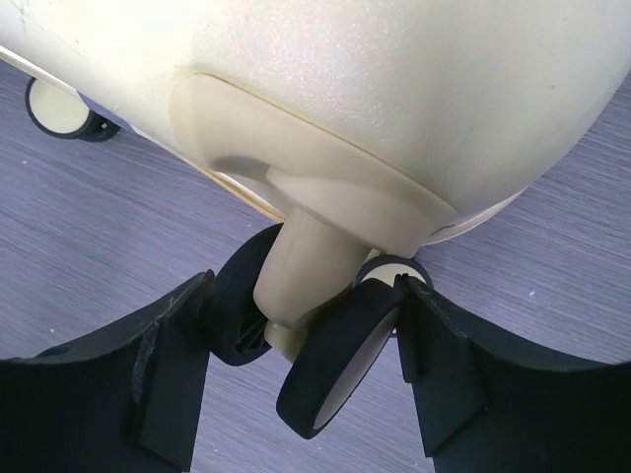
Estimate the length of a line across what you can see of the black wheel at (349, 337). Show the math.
Actual size: about 5.0 cm
Opposite edges: (290, 426), (385, 284)
Size in the image = sqrt((385 - 290)^2 + (426 - 284)^2) = 171 px
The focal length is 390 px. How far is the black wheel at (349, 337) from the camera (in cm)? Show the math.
Distance from the camera = focal length * actual size / size in the image = 390 * 5.0 / 171 = 11.4 cm
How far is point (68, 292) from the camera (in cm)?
36.3
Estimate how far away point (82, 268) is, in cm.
35.9
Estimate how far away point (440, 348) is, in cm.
10.5
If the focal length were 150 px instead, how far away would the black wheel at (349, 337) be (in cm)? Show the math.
Distance from the camera = focal length * actual size / size in the image = 150 * 5.0 / 171 = 4.4 cm
